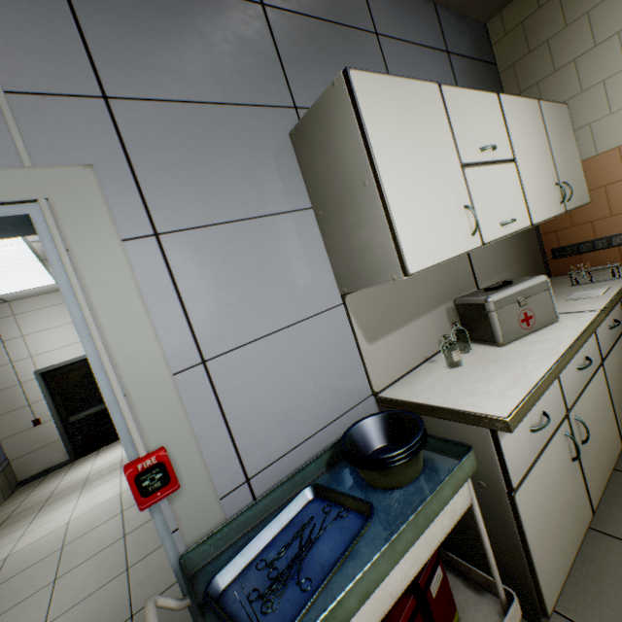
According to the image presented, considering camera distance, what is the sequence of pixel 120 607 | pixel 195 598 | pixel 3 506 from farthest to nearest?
pixel 3 506
pixel 120 607
pixel 195 598

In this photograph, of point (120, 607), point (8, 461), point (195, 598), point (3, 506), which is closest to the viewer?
point (195, 598)

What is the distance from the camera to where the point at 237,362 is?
122 centimetres

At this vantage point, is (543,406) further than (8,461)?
No

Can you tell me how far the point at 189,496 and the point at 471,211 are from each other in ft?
5.38

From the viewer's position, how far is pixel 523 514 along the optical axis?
1.17 m

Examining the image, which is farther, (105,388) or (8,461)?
(8,461)

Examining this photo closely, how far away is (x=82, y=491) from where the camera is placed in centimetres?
434

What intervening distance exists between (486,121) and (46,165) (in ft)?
6.50

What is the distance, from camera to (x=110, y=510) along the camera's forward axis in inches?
129

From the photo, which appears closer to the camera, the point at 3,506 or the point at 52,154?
the point at 52,154

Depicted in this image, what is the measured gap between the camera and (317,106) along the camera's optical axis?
4.21 feet

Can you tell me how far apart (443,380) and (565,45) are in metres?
2.91

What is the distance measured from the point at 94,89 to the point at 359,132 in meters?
0.92

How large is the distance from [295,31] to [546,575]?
2655 millimetres

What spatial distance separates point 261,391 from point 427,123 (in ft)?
4.45

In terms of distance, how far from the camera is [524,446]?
1.22 metres

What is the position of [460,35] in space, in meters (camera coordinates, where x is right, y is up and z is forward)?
(1.20, 2.21, 2.49)

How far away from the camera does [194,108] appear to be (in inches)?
48.8

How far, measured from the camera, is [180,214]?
1.17 m

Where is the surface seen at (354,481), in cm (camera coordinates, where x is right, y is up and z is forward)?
(17, -65, 119)

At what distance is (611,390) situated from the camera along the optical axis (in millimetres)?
1845

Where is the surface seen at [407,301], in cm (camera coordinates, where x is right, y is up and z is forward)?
(56, 5, 180)
